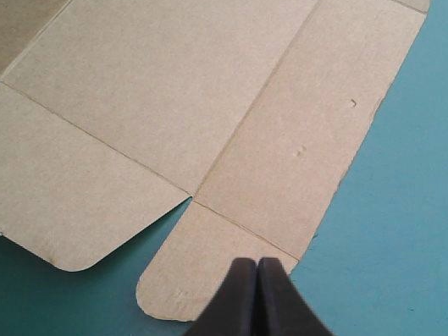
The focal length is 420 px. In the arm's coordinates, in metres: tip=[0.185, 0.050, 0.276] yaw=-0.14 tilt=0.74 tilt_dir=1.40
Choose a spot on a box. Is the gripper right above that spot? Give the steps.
Box: at (194, 121)
Where the gripper would land: (242, 319)
Offset right in the picture ≈ -0.044 m
Offset up in the picture ≈ 0.153 m
Picture right, in the arm's axes = (cos(yaw), sin(yaw)) = (cos(-0.14), sin(-0.14)) = (0.990, -0.140)
Picture up, in the arm's axes = (-sin(yaw), cos(yaw)) = (0.140, 0.990)
Move = offset right × picture right + offset up × picture up = -0.044 × (0.990, -0.140) + 0.153 × (0.140, 0.990) = (-0.022, 0.158) m
Target = tip + move = (0.185, 0.050) + (-0.022, 0.158) = (0.163, 0.208) m
Length of the move = √((-0.022)² + 0.158²) = 0.160 m
Lined up (within 0.02 m)? 0.160 ≥ 0.02, so no
